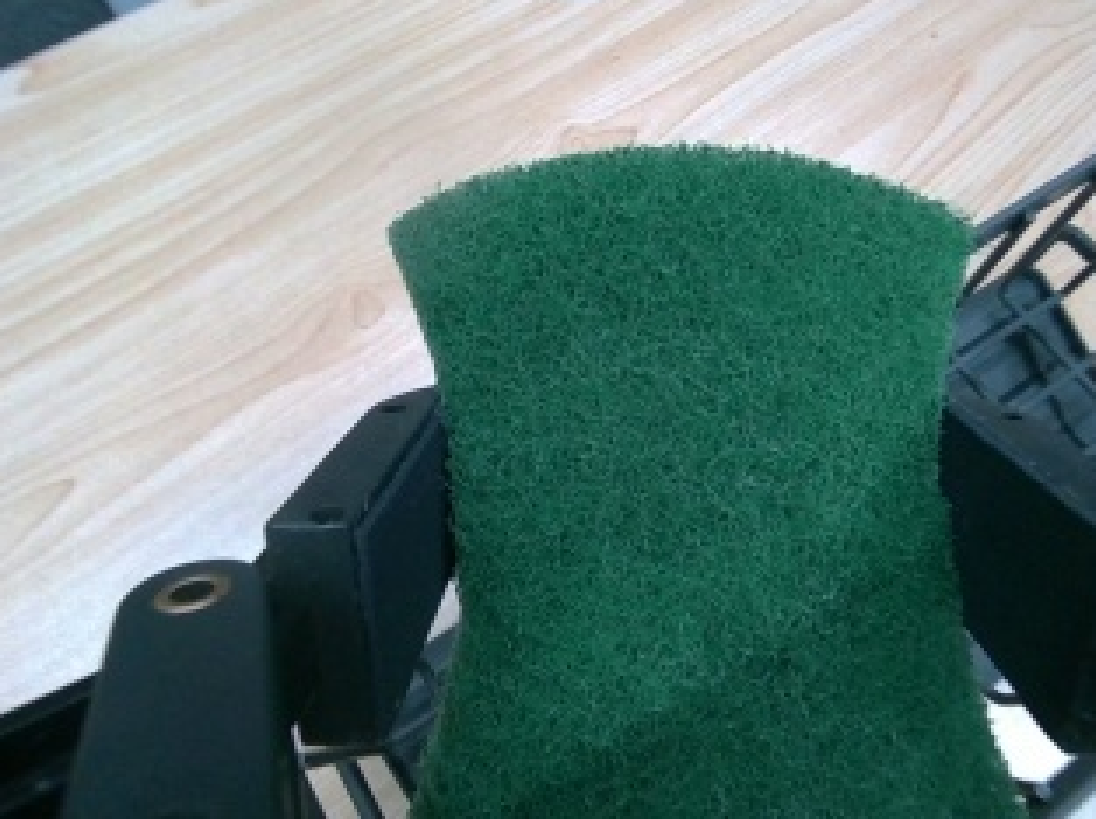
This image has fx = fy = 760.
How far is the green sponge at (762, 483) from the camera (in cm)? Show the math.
Physical span ≈ 5.4 cm
Endpoints: (454, 496), (933, 476)
Span in the image = √((933 - 454)² + (496 - 476)²) = 479 px
Distance = focal length · physical span / span in the image = 760 · 5.4 / 479 = 8.6 cm
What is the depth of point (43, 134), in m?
0.28
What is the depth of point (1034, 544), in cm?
7.7
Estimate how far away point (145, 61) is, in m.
0.30
